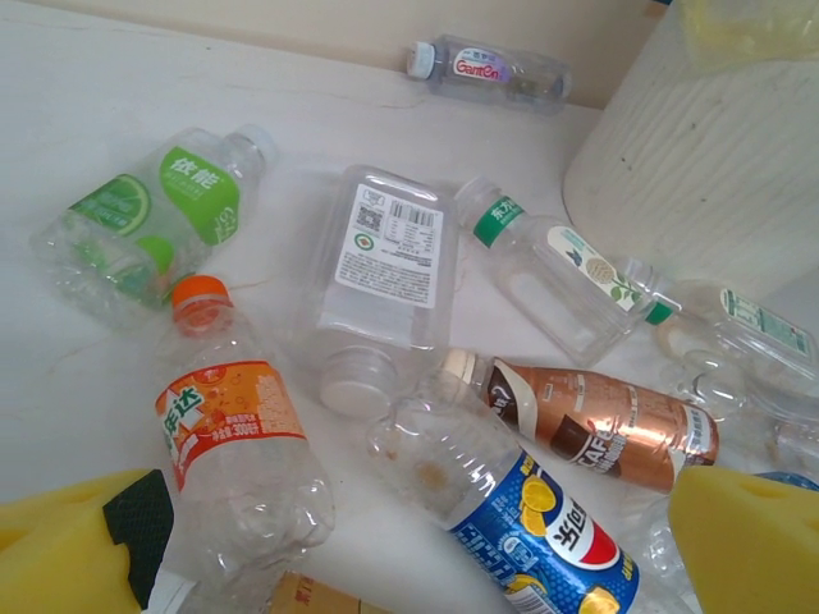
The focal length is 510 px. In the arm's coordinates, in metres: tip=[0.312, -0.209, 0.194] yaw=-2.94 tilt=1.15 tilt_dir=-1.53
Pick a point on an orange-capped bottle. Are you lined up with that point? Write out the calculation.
Orange-capped bottle: at (230, 421)
Spot straight below the gripper: (304, 598)
Error right in the picture ≈ -0.040 m
Error up in the picture ≈ 0.062 m
Picture right, in the arm's axes = (cos(yaw), sin(yaw)) = (cos(-2.94), sin(-2.94)) = (-0.980, -0.200)
Picture up, in the arm's axes = (-sin(yaw), cos(yaw)) = (0.200, -0.980)
Move = error right × picture right + error up × picture up = -0.040 × (-0.980, -0.200) + 0.062 × (0.200, -0.980) = (0.052, -0.053) m
New position = tip + move = (0.312, -0.209) + (0.052, -0.053) = (0.364, -0.262) m
Length of the move = √(0.052² + (-0.053)²) = 0.074 m
Lined up (within 0.02 m)? 0.074 ≥ 0.02, so no
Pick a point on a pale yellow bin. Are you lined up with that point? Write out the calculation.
Pale yellow bin: at (704, 155)
Spot straight below the gripper: (304, 598)
Error right in the picture ≈ 0.226 m
Error up in the picture ≈ 0.267 m
Picture right, in the arm's axes = (cos(yaw), sin(yaw)) = (cos(-2.94), sin(-2.94)) = (-0.980, -0.200)
Picture up, in the arm's axes = (-sin(yaw), cos(yaw)) = (0.200, -0.980)
Move = error right × picture right + error up × picture up = 0.226 × (-0.980, -0.200) + 0.267 × (0.200, -0.980) = (-0.168, -0.307) m
New position = tip + move = (0.312, -0.209) + (-0.168, -0.307) = (0.144, -0.516) m
Length of the move = √((-0.168)² + (-0.307)²) = 0.350 m
Lined up (within 0.02 m)? 0.350 ≥ 0.02, so no
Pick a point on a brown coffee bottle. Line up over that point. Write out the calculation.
Brown coffee bottle: at (602, 421)
Spot straight below the gripper: (304, 598)
Error right in the picture ≈ 0.155 m
Error up in the picture ≈ 0.095 m
Picture right, in the arm's axes = (cos(yaw), sin(yaw)) = (cos(-2.94), sin(-2.94)) = (-0.980, -0.200)
Picture up, in the arm's axes = (-sin(yaw), cos(yaw)) = (0.200, -0.980)
Move = error right × picture right + error up × picture up = 0.155 × (-0.980, -0.200) + 0.095 × (0.200, -0.980) = (-0.133, -0.124) m
New position = tip + move = (0.312, -0.209) + (-0.133, -0.124) = (0.179, -0.333) m
Length of the move = √((-0.133)² + (-0.124)²) = 0.182 m
Already lined up (within 0.02 m)? 0.182 ≥ 0.02, so no
